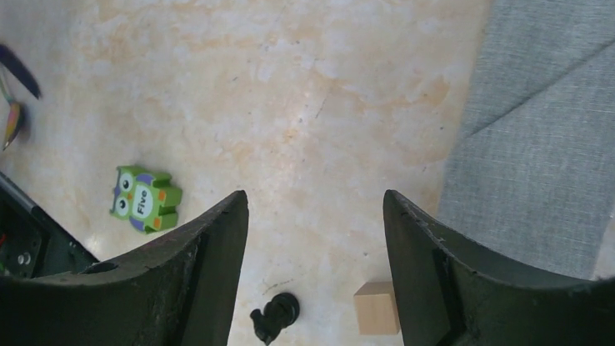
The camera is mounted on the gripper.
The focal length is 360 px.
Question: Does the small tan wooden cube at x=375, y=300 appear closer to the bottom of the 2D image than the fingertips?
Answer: Yes.

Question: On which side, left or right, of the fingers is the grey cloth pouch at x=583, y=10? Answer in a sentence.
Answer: To line up with the grey cloth pouch at x=583, y=10, the gripper must shift right.

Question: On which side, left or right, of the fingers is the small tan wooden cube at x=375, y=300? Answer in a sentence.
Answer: To line up with the small tan wooden cube at x=375, y=300, the gripper must shift right.

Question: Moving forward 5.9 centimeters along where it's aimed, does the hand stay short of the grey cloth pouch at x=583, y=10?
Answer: Yes

